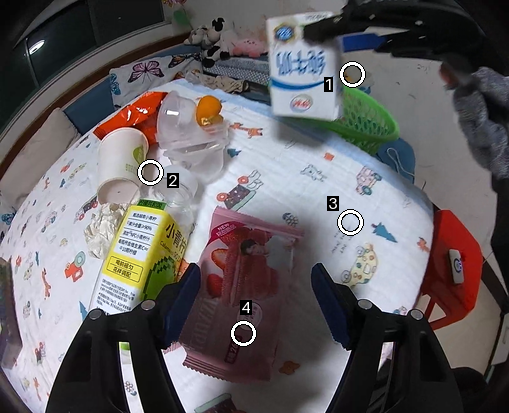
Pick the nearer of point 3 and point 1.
point 3

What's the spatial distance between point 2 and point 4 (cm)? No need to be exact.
21 cm

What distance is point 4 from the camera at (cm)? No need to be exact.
11 cm

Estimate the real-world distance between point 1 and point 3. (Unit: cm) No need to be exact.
93 cm

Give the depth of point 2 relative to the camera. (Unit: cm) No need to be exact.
22 cm

